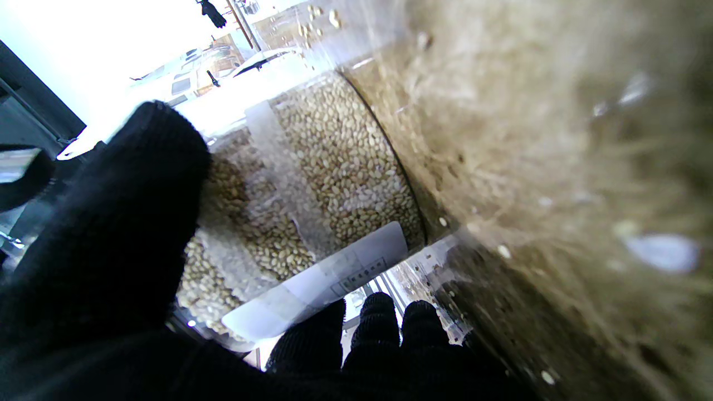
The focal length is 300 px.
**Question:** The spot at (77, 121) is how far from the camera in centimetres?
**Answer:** Close to 328.5 centimetres.

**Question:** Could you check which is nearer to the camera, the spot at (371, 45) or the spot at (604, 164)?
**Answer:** The spot at (604, 164), it seems.

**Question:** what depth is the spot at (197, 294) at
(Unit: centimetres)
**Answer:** The spot at (197, 294) sits about 8.5 centimetres away.

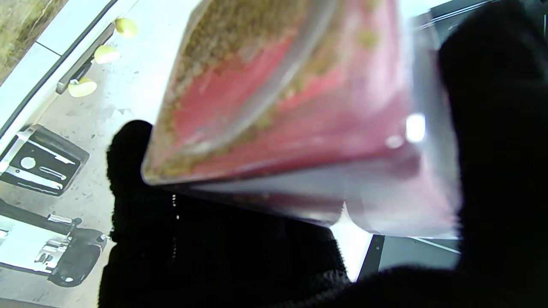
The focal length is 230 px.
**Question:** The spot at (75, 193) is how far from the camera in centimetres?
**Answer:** Close to 44.1 centimetres.

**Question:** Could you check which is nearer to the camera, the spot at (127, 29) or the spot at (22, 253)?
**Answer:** The spot at (22, 253), it seems.

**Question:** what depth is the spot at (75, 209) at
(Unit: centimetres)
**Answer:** The spot at (75, 209) sits about 44.1 centimetres away.

